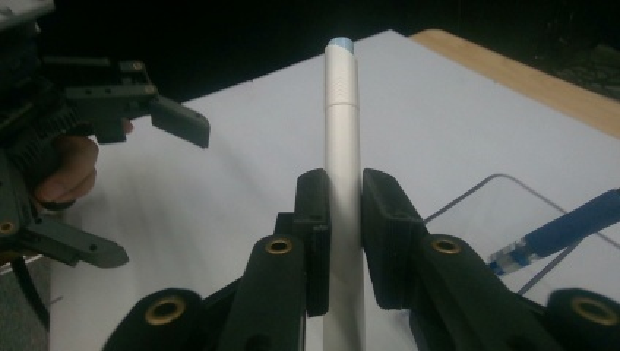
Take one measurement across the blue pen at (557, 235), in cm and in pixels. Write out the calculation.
Real size ≈ 1.2 cm
Endpoints: (550, 221), (563, 247)
Size in the image = √((563 − 550)² + (247 − 221)²) = 29 px
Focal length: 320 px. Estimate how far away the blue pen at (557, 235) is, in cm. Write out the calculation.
Distance from the camera = focal length × real size / size in the image = 320 × 1.2 / 29 = 13.2 cm
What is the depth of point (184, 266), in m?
0.25
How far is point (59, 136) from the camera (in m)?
0.20
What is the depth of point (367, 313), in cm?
21.6
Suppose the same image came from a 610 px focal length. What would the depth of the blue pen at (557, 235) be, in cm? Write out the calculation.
Distance from the camera = focal length × real size / size in the image = 610 × 1.2 / 29 = 25.2 cm
